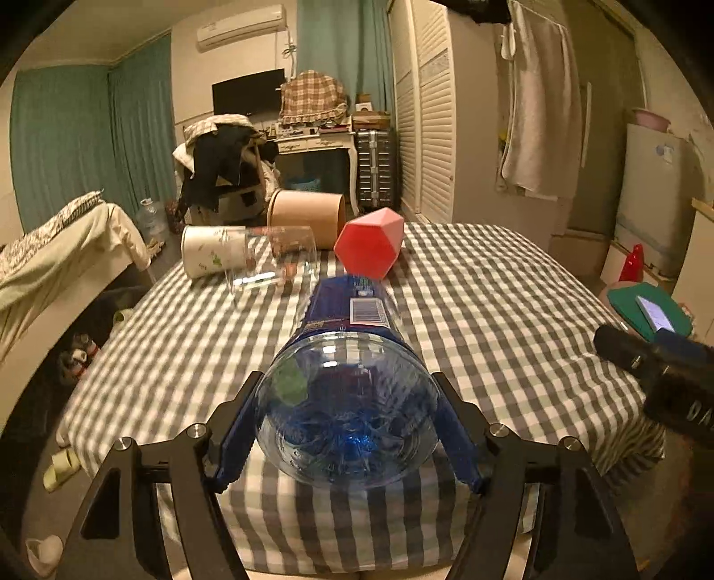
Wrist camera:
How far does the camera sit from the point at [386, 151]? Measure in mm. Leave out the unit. 1872
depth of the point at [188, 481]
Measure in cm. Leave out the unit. 5.0
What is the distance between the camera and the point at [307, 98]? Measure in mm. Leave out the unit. 1834
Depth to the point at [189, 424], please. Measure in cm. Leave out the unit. 15.0
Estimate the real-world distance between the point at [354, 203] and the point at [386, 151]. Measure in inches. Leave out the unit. 19.9
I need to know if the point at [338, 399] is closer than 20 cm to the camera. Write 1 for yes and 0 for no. 1
